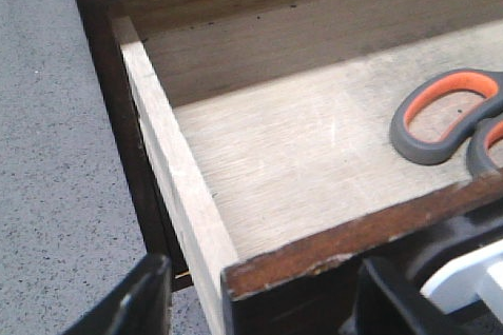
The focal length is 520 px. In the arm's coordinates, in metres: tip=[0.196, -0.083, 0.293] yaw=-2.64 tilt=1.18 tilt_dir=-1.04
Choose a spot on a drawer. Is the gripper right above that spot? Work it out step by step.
Drawer: pixel (271, 76)
Going straight down, the gripper lands at: (262, 293)
Gap right in the picture ~ 0.002 m
Gap up in the picture ~ 0.169 m
Picture right, in the arm's axes = (cos(yaw), sin(yaw)) = (cos(-2.64), sin(-2.64)) = (-0.877, -0.481)
Picture up, in the arm's axes = (-sin(yaw), cos(yaw)) = (0.481, -0.877)
Move = gap right * picture right + gap up * picture up = 0.002 * (-0.877, -0.481) + 0.169 * (0.481, -0.877) = (0.080, -0.149) m
Goal = tip + move = (0.196, -0.083) + (0.080, -0.149) = (0.276, -0.232) m
Length of the move = sqrt(0.080**2 + (-0.149)**2) = 0.169 m
Lined up (within 0.02 m)? 0.169 >= 0.02, so no
